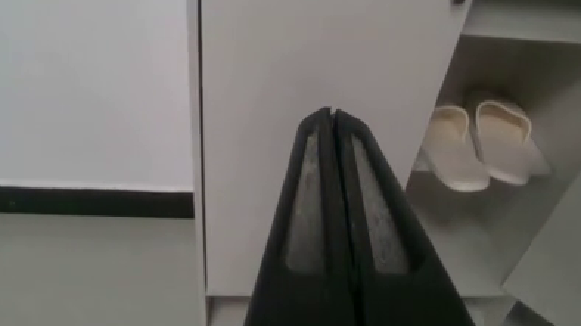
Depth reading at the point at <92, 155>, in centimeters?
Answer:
84.4 cm
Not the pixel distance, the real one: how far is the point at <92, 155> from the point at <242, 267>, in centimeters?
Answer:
38.0 cm
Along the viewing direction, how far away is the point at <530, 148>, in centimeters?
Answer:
68.9 cm
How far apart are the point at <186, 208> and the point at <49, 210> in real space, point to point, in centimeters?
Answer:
25.4 cm
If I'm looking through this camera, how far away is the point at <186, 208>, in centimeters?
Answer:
91.1 cm
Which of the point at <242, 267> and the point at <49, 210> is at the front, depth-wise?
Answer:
the point at <242, 267>
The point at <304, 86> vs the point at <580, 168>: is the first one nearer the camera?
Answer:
yep
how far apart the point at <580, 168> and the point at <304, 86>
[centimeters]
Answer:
39.0 cm
